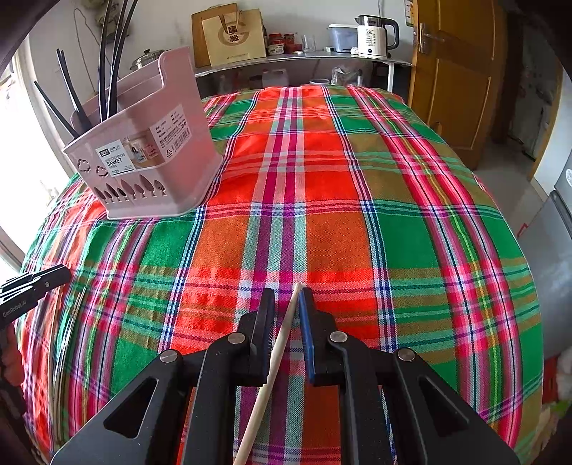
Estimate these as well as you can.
Query: quick q: the point at (458, 218) farther from cam than the point at (230, 177)? True or false?
Result: False.
Query: Can you tell how far the point at (114, 320) is from the camera?
Result: 129 mm.
Query: For this image, determine the depth of the point at (414, 357).
Result: 63 mm.
Query: From the camera, how far is the point at (246, 68)?
Result: 1037 mm.
Query: What's the depth of the point at (126, 159) in this frame?
Result: 140 mm.
Query: Compute the depth of the point at (223, 143) in camera coordinates.
Result: 257 mm.
Query: Not the pixel distance, the real one: how far is the point at (414, 357) from the point at (230, 177)?
Result: 203 mm.
